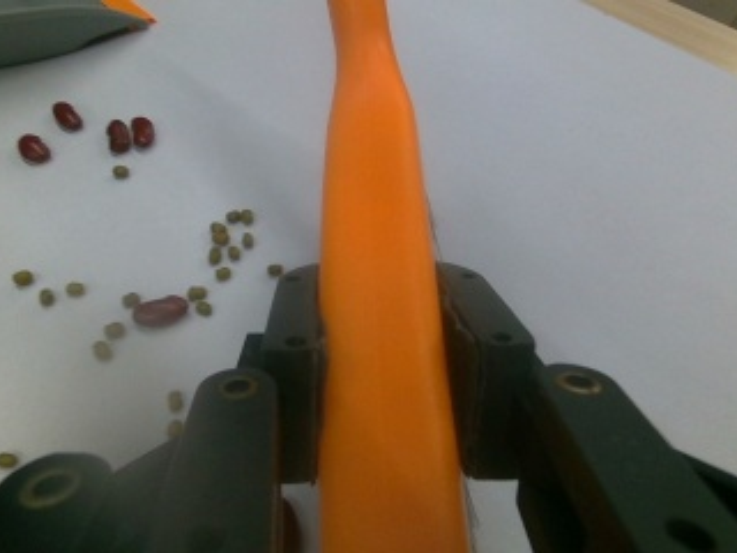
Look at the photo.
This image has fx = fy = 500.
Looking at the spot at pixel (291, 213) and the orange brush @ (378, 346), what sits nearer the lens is the orange brush @ (378, 346).
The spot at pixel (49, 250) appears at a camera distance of 156 millimeters.
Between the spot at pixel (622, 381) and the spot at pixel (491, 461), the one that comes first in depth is the spot at pixel (491, 461).
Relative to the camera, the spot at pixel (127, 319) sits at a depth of 147 millimeters.
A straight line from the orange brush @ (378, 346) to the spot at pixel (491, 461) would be 25 millimeters long.
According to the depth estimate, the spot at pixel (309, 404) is 75 millimeters from the camera.
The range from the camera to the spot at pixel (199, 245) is 166 millimeters.
